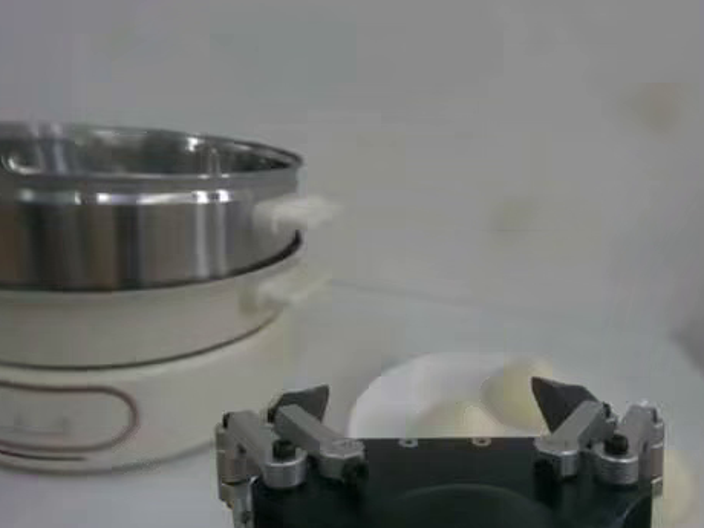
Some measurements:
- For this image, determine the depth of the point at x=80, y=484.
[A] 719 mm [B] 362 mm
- [B] 362 mm
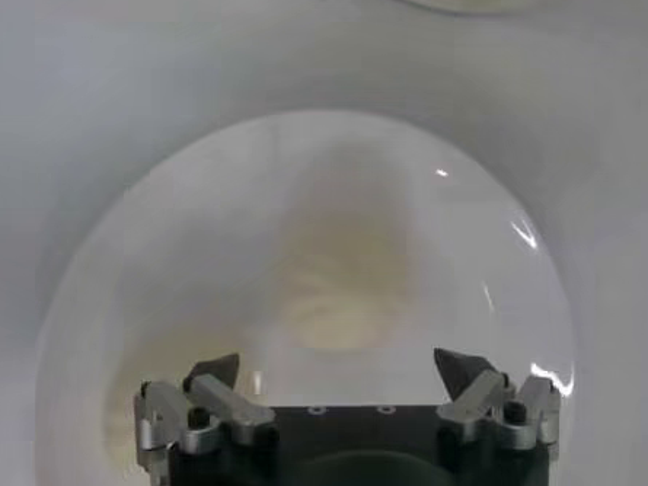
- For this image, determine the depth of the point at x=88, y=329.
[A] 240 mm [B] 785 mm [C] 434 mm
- [A] 240 mm
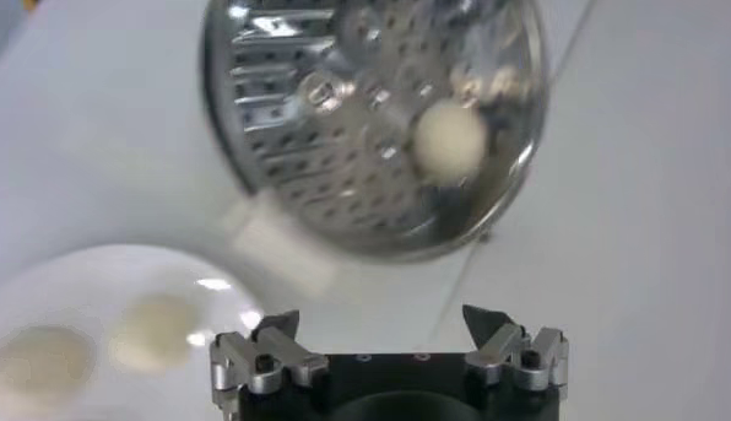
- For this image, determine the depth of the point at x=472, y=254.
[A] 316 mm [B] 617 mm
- [B] 617 mm
